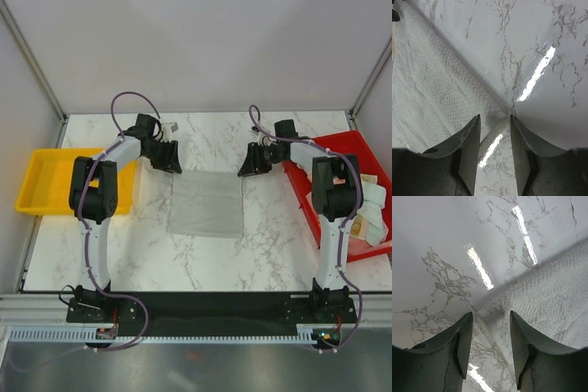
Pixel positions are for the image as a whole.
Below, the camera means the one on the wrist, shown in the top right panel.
Is the fingertip distance to the towel located at (428, 94) shorter than 20 centimeters? True or false? True
